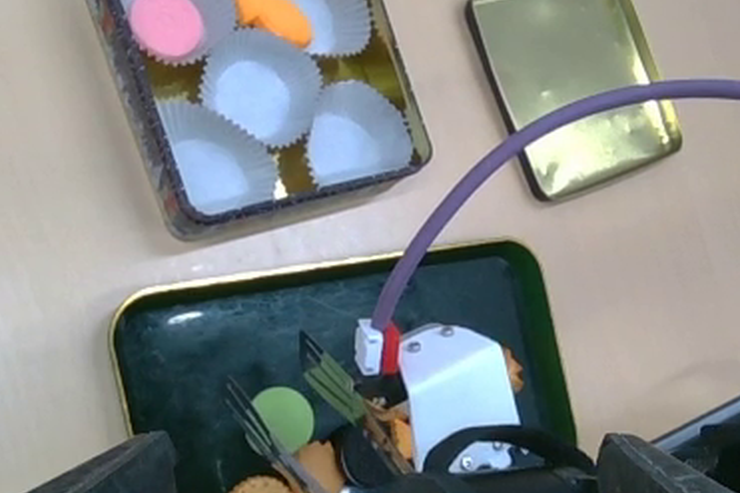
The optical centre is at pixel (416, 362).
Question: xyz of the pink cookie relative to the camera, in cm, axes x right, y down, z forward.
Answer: (-15.3, -20.7, 47.1)

